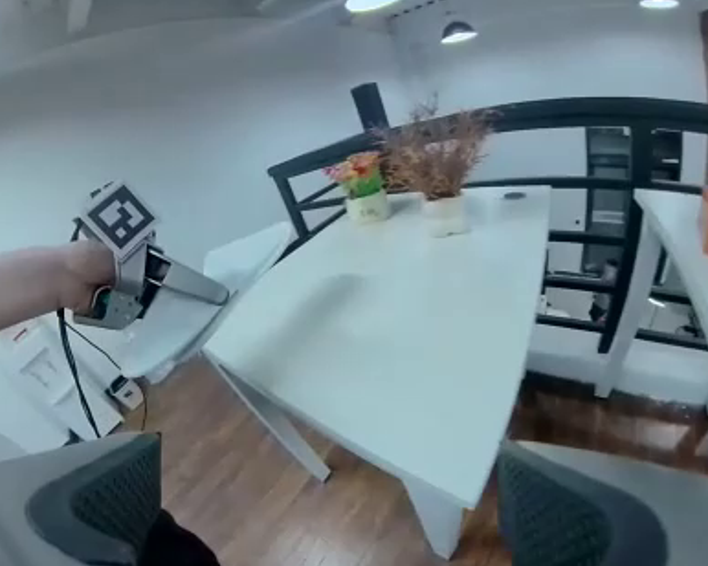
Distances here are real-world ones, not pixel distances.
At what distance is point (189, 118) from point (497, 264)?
2975mm

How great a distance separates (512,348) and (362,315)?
22.9cm

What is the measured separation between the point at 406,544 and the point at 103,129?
3242 millimetres

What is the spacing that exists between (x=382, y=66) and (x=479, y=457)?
6.476 m

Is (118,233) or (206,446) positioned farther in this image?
(206,446)

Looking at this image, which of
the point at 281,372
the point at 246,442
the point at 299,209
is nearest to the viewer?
the point at 281,372

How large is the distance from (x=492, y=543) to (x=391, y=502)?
0.371m

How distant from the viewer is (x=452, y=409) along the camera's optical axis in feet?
0.851

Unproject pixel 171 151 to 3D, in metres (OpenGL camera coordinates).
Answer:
(-1.629, 1.248, -2.117)

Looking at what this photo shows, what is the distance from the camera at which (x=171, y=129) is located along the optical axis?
2.095m

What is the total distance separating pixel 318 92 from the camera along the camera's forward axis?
3.535 metres

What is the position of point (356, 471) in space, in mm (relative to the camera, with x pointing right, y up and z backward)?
(21, -747, -947)

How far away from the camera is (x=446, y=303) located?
40.9 cm

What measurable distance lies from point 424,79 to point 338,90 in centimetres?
208.1

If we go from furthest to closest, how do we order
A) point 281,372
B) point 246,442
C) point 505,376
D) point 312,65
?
1. point 312,65
2. point 246,442
3. point 281,372
4. point 505,376

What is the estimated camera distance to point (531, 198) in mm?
660

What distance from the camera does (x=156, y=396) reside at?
162.1 centimetres

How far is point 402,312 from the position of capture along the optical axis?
423mm

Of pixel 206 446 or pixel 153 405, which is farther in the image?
pixel 153 405

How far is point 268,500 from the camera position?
2.926 ft

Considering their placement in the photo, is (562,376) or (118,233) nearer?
(118,233)

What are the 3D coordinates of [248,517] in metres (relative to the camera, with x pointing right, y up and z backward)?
(-0.418, -0.948, -0.837)

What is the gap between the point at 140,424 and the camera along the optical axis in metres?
1.405
